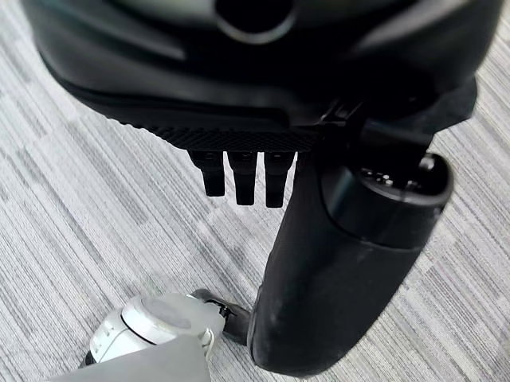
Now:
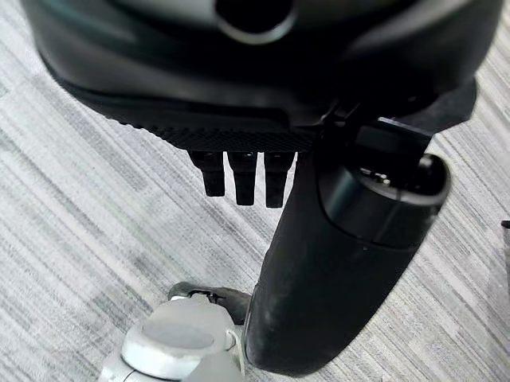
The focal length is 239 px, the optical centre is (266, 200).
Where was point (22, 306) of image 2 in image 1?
[27, 316]
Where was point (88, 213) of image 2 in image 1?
[93, 241]
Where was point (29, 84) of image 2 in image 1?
[63, 128]
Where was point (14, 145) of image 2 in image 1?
[44, 178]
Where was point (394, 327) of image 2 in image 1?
out of view
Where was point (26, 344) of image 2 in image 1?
[24, 349]
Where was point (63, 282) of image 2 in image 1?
[63, 299]
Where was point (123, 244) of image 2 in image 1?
[118, 272]
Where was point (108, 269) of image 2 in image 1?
[102, 292]
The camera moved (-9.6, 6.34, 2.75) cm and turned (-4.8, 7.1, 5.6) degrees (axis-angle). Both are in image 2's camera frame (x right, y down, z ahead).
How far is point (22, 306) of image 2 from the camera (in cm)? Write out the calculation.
In image 1: (27, 316)
Lens distortion: small
Without the rotation = (27, 316) rotated by (4.8, -7.1, -5.6) degrees = (-14, 333)
Disparity in x = -14 − 22 = -36 px
Pixels from centre = -14 − 266 = -280 px
Depth = (focal length × move right − pixels from centre × move ahead) / disparity = (239 × (-9.6) − (-280) × 2.75) / (-36) = (-2294.4 − (-770)) / (-36) = -1524.4 / (-36) = 42.3 cm
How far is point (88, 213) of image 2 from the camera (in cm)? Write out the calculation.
In image 1: (93, 241)
Lens distortion: small
Without the rotation = (93, 241) rotated by (4.8, -7.1, -5.6) degrees = (51, 243)
Disparity in x = 51 − 88 = -37 px
Pixels from centre = 51 − 266 = -215 px
Depth = (focal length × move right − pixels from centre × move ahead) / disparity = (239 × (-9.6) − (-215) × 2.75) / (-37) = (-2294.4 − (-591.25)) / (-37) = -1703.15 / (-37) = 46.0 cm
